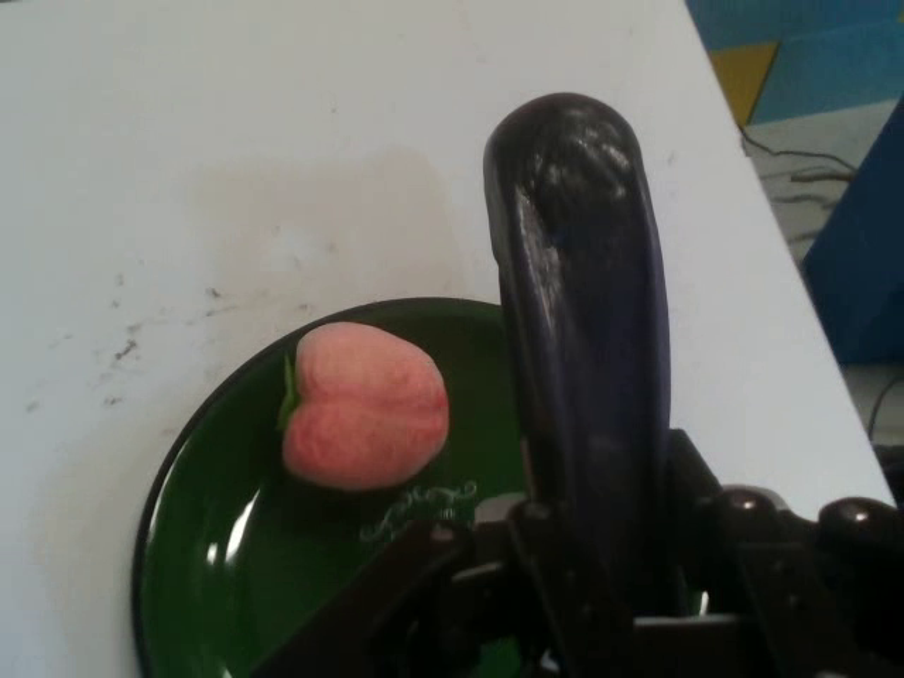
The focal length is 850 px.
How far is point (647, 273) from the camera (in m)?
0.18
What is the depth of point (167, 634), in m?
0.32
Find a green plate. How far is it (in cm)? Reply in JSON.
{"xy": [246, 547], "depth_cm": 35.5}
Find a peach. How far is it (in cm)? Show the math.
Pixel: (369, 424)
Endpoints: (357, 488), (381, 331)
Apparent size = √((381 − 357)² + (488 − 331)²) = 159 px
Physical size ≈ 6.5 cm
Distance from the camera = focal length × physical size / apparent size = 850 × 6.5 / 159 = 34.7 cm
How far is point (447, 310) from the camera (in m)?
0.40
